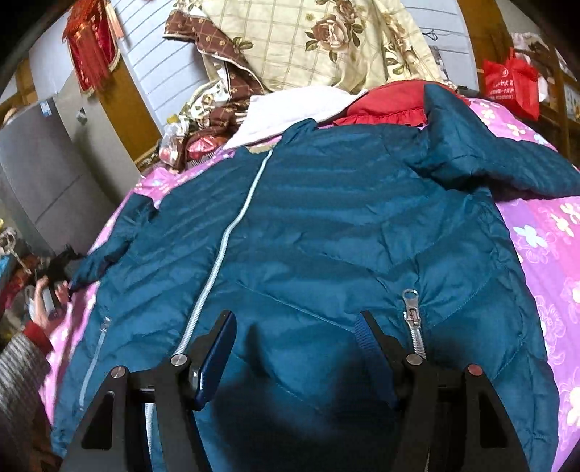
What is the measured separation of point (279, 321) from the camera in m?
0.157

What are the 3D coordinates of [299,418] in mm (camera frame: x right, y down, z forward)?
(5, 95, 108)

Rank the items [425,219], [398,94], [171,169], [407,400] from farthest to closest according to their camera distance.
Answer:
[171,169] → [398,94] → [425,219] → [407,400]

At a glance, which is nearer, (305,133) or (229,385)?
(229,385)

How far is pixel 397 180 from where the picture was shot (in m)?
0.219

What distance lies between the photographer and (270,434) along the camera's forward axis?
4.06 inches

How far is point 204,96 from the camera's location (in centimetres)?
72.6

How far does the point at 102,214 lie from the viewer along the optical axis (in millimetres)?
1053

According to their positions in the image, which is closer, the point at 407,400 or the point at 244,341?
the point at 407,400

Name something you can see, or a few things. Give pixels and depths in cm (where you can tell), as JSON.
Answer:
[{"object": "metal zip", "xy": [413, 320], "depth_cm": 12.5}, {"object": "jacket", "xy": [326, 225]}]

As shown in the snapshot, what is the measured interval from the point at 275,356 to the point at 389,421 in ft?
0.279

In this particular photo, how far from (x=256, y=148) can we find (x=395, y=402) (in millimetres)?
585

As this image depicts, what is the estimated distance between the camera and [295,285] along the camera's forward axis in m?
0.171

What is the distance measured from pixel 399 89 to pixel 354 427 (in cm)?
62.4

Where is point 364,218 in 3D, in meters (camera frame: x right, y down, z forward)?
(0.068, -0.036, 0.199)

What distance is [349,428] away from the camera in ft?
0.312

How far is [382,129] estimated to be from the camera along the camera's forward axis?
11.67 inches

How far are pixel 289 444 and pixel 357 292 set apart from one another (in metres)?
0.111
